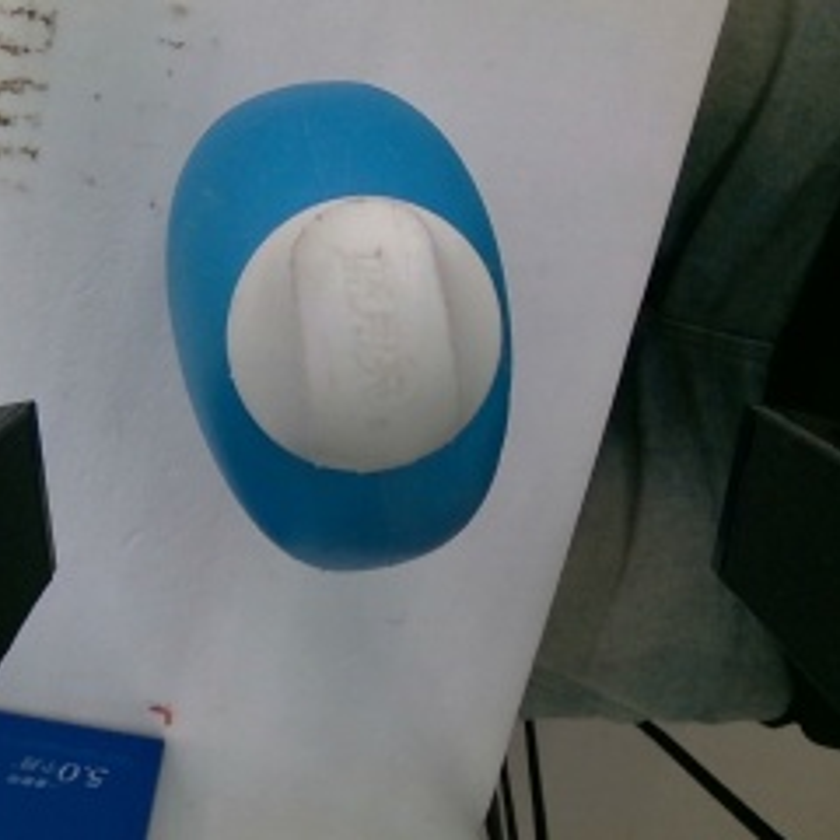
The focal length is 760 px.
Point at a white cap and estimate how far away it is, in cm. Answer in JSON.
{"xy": [362, 320], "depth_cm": 8.0}
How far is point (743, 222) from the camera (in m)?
0.382
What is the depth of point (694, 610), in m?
0.408
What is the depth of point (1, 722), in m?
0.294
